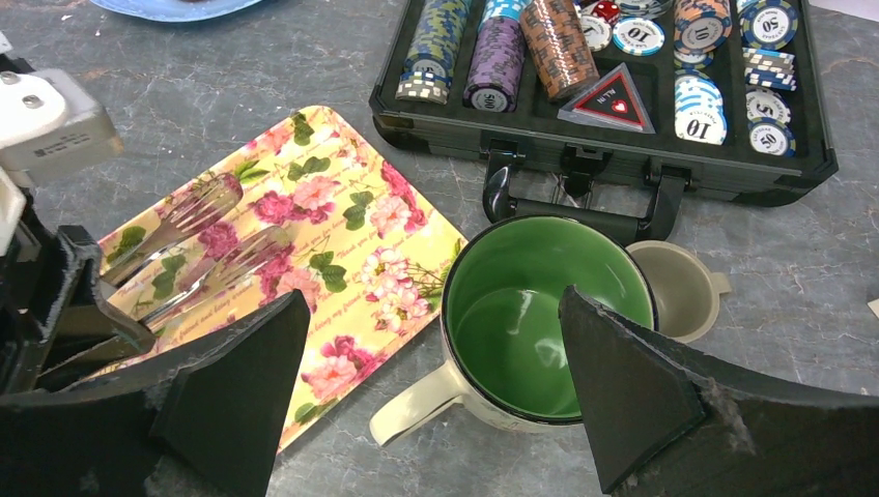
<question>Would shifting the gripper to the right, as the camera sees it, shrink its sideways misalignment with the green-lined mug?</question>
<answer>yes</answer>
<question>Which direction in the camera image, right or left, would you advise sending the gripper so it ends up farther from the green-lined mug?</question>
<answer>left</answer>
